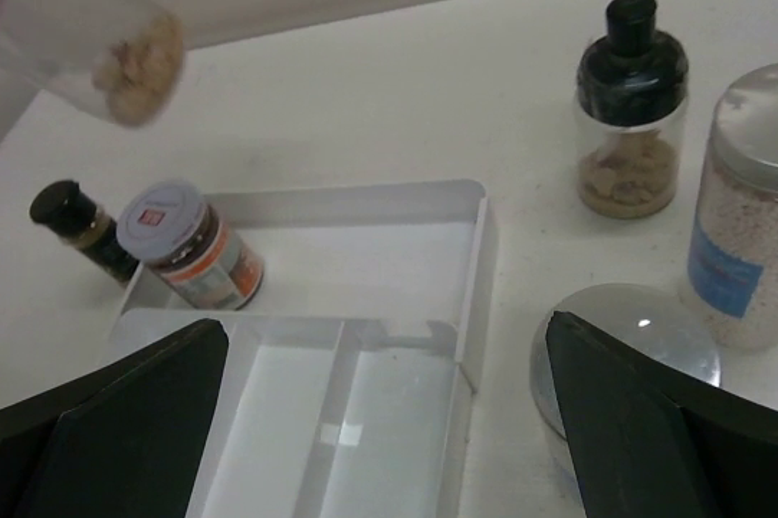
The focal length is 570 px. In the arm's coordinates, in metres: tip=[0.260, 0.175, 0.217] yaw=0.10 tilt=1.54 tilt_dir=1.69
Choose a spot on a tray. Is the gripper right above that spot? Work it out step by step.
Tray: pixel (325, 495)
Going straight down, the gripper lands at: (513, 511)
Offset right in the image ~ -0.108 m
Offset up in the image ~ 0.016 m
Image right, in the arm's axes = (cos(yaw), sin(yaw)) = (cos(0.10), sin(0.10)) = (0.995, 0.100)
Image up, in the arm's axes = (-sin(yaw), cos(yaw)) = (-0.100, 0.995)
Move = offset right * image right + offset up * image up = -0.108 * (0.995, 0.100) + 0.016 * (-0.100, 0.995) = (-0.109, 0.005) m
Target = tip + move = (0.260, 0.175) + (-0.109, 0.005) = (0.151, 0.180) m
Distance to move = sqrt((-0.109)**2 + 0.005**2) = 0.109 m
Lined up (within 0.02 m)? 0.109 >= 0.02, so no
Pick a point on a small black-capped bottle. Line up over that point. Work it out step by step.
Small black-capped bottle: pixel (61, 206)
Going straight down, the gripper lands at: (513, 511)
Offset right in the image ~ -0.284 m
Offset up in the image ~ 0.202 m
Image right, in the arm's axes = (cos(yaw), sin(yaw)) = (cos(0.10), sin(0.10)) = (0.995, 0.100)
Image up, in the arm's axes = (-sin(yaw), cos(yaw)) = (-0.100, 0.995)
Move = offset right * image right + offset up * image up = -0.284 * (0.995, 0.100) + 0.202 * (-0.100, 0.995) = (-0.303, 0.173) m
Target = tip + move = (0.260, 0.175) + (-0.303, 0.173) = (-0.043, 0.348) m
Distance to move = sqrt((-0.303)**2 + 0.173**2) = 0.349 m
Lined up to begin with (within 0.02 m)? 0.349 >= 0.02, so no
